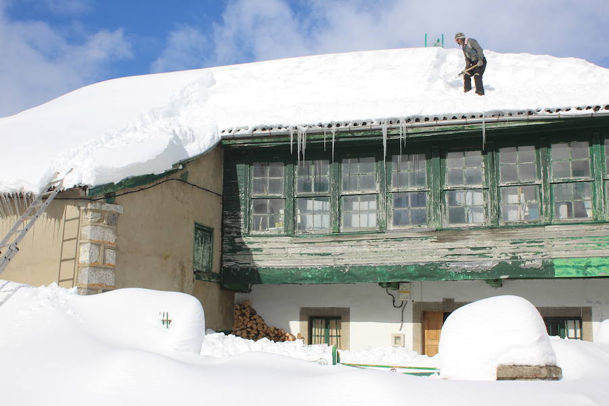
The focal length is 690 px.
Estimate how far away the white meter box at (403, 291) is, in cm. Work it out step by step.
Endpoints: (404, 282), (404, 300)
Physical size: about 33.1 cm
Size in pixels = 300 - 282 = 18 px
Distance = focal length * physical size / size in pixels = 690 * 33.1 / 18 = 1268.8 cm
